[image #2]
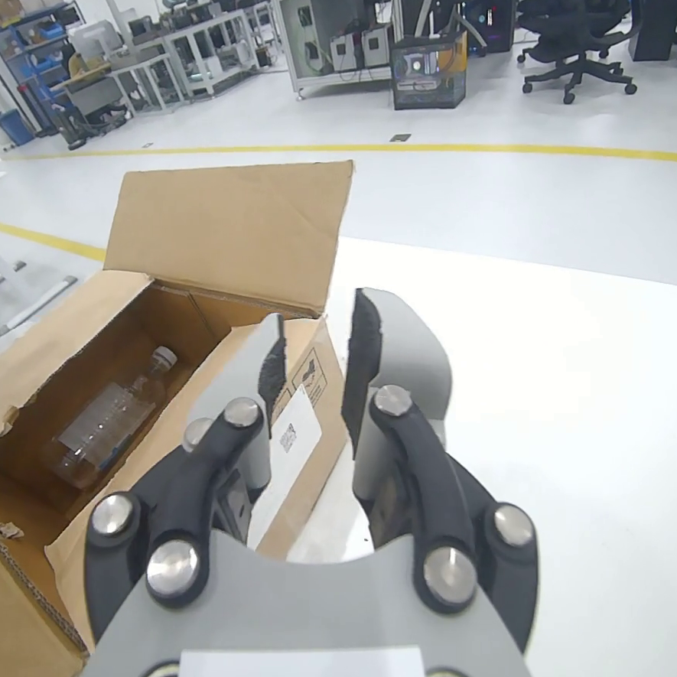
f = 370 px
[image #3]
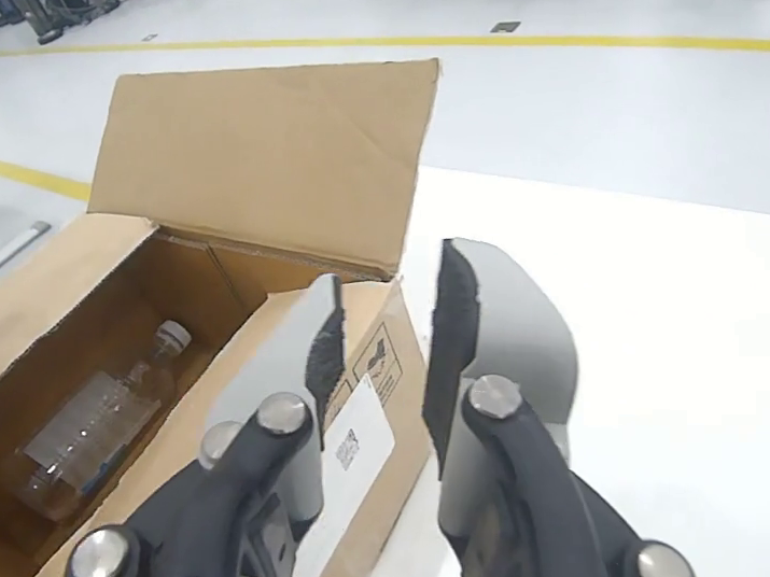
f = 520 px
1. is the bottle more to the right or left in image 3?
left
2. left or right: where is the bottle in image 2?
left
